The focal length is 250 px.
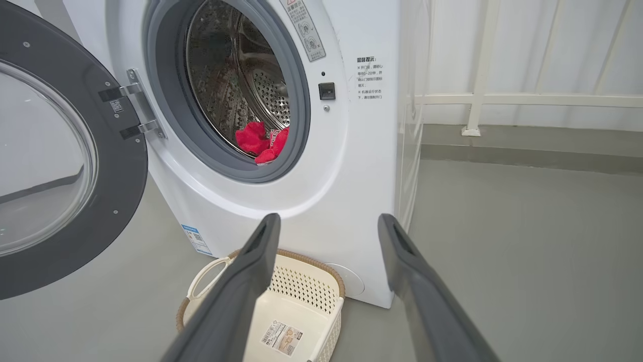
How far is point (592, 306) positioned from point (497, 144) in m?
0.646

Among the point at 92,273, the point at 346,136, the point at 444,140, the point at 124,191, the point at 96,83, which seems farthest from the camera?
the point at 444,140

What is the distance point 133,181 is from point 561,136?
1423 mm

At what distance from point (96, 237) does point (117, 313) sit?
0.986 ft

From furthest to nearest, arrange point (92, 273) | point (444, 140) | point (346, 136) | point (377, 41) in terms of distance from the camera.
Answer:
point (444, 140) → point (92, 273) → point (346, 136) → point (377, 41)

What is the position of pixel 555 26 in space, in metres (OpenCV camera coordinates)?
(0.809, -0.536, 0.803)

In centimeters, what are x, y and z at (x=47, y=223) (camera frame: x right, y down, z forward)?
(-47.3, 7.3, 40.6)

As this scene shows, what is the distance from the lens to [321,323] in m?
0.528

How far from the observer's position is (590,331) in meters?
0.435

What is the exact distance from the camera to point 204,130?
554 millimetres

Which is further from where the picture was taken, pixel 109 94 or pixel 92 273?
pixel 92 273

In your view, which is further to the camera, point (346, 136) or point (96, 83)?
point (96, 83)

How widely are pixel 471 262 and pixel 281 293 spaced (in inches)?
18.86

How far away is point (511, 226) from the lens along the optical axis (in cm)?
68.6

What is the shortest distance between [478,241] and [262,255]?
74.5 centimetres

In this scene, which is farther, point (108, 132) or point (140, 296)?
point (140, 296)

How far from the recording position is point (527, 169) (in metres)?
0.891

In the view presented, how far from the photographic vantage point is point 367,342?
491 millimetres

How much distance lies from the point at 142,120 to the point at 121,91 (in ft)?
0.205

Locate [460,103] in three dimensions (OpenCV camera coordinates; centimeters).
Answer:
(56.6, -31.6, 99.1)

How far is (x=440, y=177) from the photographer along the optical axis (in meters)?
0.937

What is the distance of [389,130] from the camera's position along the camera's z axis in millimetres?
311

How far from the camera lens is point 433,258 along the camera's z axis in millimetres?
638
